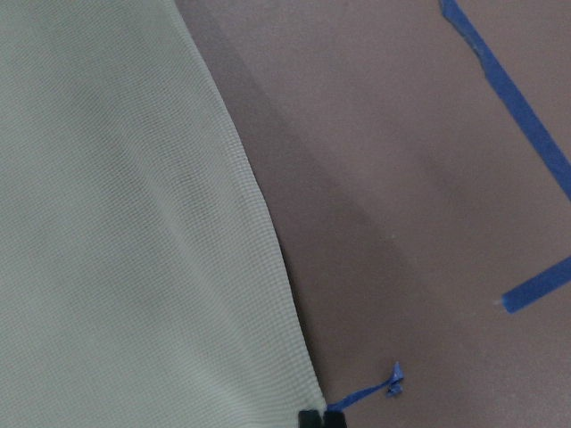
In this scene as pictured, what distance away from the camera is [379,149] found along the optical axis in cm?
21.7

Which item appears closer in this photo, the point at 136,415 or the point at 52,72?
the point at 136,415

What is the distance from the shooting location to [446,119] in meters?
0.214

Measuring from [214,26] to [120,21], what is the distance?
55 millimetres

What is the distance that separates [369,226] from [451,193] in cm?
4.4

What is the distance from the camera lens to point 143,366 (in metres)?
0.215

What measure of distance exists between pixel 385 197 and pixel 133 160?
139 millimetres

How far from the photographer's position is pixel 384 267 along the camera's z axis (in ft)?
0.693

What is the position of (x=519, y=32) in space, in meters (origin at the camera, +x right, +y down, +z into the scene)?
(0.120, -0.093, 0.212)

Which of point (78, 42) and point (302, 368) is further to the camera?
point (78, 42)

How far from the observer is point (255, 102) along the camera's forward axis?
0.227 m

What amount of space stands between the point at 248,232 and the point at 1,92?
6.93 inches

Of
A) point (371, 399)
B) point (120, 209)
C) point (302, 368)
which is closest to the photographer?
point (302, 368)

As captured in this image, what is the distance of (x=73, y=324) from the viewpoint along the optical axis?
0.735ft

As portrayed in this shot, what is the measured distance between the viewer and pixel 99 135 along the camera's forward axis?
0.764 ft

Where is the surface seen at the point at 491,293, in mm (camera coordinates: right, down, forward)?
(101, 40, 204)

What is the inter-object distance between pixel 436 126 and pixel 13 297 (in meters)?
0.248

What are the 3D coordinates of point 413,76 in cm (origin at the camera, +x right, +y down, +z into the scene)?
(6.7, -7.2, 21.8)

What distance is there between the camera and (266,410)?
0.183 meters

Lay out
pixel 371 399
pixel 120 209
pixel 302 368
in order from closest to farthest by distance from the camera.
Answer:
pixel 302 368 → pixel 371 399 → pixel 120 209

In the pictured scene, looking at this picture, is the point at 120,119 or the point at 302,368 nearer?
the point at 302,368

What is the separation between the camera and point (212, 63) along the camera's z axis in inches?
9.11

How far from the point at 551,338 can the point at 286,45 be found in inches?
7.93
